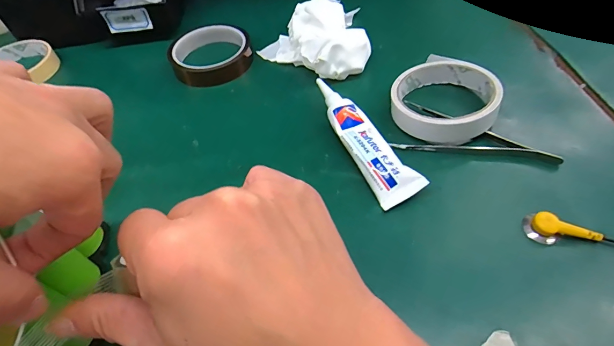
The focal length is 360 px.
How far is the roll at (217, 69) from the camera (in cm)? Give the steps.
Opposite edges: (167, 54), (252, 54)
Physical span ≈ 9.6 cm
Apparent span = 252 − 167 = 85 px
Depth = focal length × physical span / apparent span = 360 × 9.6 / 85 = 40.7 cm
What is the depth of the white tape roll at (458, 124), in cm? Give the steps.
Opposite edges: (390, 99), (502, 99)
Physical span ≈ 9.9 cm
Apparent span = 502 − 390 = 112 px
Depth = focal length × physical span / apparent span = 360 × 9.9 / 112 = 31.8 cm
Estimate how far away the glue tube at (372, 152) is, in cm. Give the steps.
Opposite edges: (315, 81), (419, 191)
Physical span ≈ 12.9 cm
Apparent span = √((419 − 315)² + (191 − 81)²) = 151 px
Depth = focal length × physical span / apparent span = 360 × 12.9 / 151 = 30.8 cm
